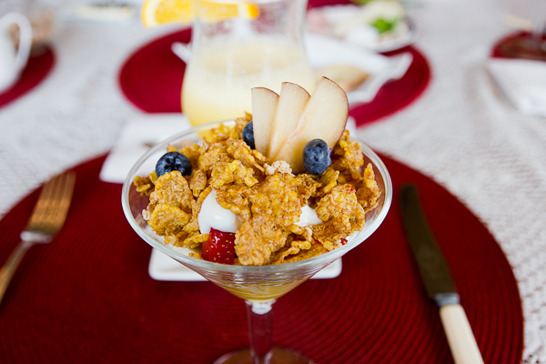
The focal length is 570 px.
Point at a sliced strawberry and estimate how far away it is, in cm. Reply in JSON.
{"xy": [219, 247], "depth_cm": 25.0}
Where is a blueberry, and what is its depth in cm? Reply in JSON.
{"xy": [316, 156], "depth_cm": 26.1}
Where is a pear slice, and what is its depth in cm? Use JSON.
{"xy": [317, 123], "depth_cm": 27.7}
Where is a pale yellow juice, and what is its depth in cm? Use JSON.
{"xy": [238, 75], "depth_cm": 40.8}
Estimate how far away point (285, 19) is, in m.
0.414
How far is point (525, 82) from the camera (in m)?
0.512
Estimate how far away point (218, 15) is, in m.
0.409
